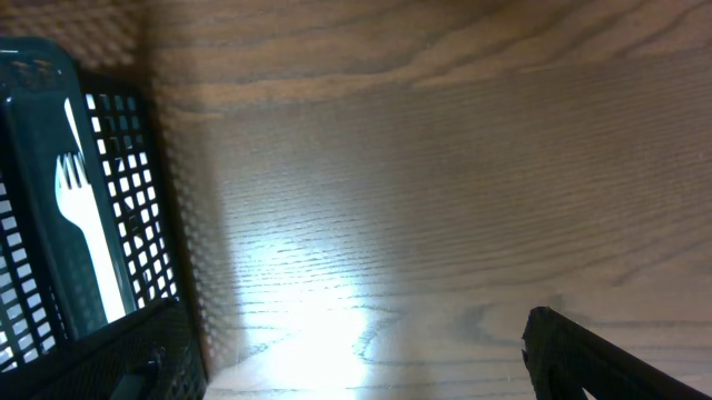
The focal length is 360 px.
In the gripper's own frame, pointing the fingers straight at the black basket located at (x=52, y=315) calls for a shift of 234 mm left and 127 mm down.
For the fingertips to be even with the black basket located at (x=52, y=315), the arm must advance 142 mm.
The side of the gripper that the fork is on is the left.
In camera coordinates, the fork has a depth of 261 mm.
